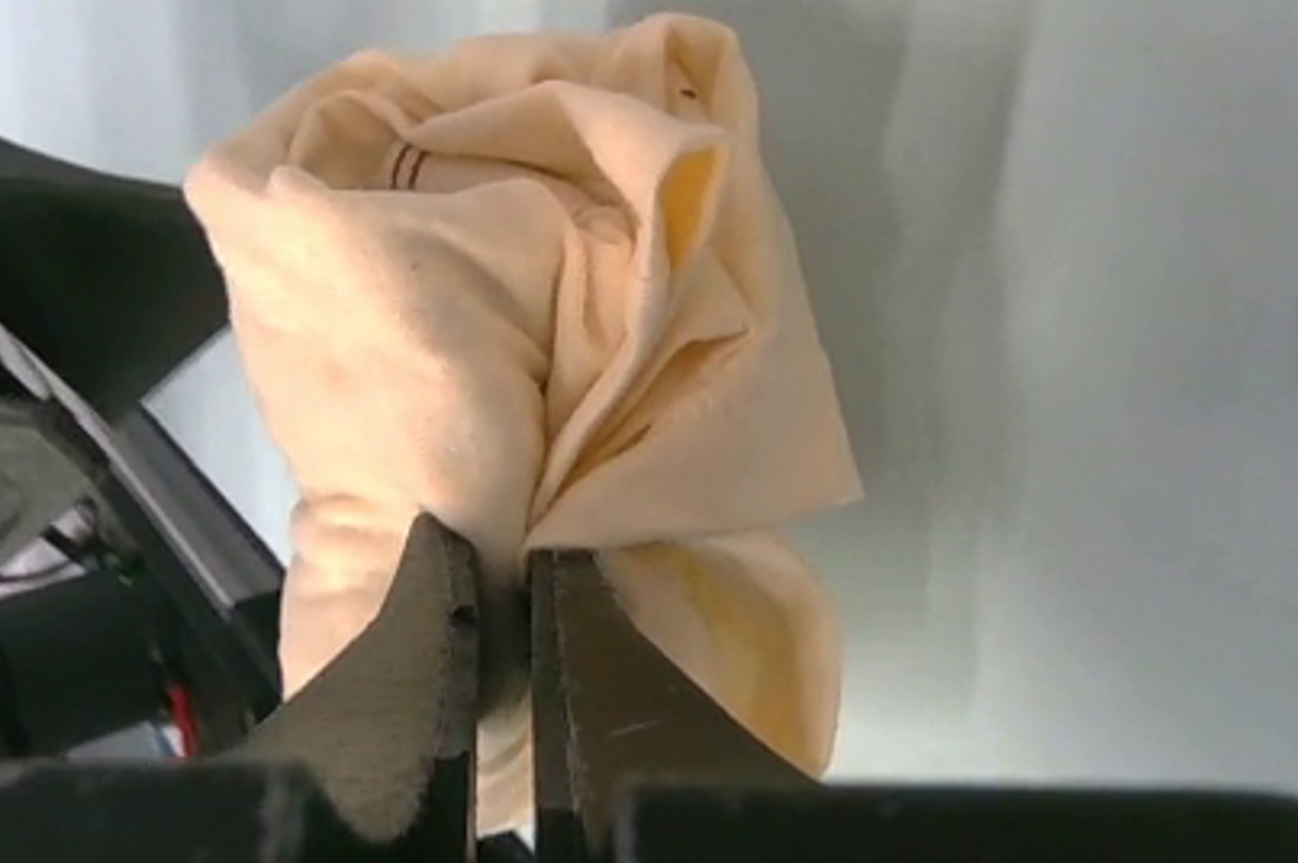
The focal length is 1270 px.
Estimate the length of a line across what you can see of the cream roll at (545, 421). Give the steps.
True span ≈ 6.5 cm
Endpoints: (294, 473), (830, 364)
Span in the image = √((830 − 294)² + (473 − 364)²) = 547 px
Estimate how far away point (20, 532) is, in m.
0.183
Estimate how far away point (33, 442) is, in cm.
17.6
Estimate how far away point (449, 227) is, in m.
0.134
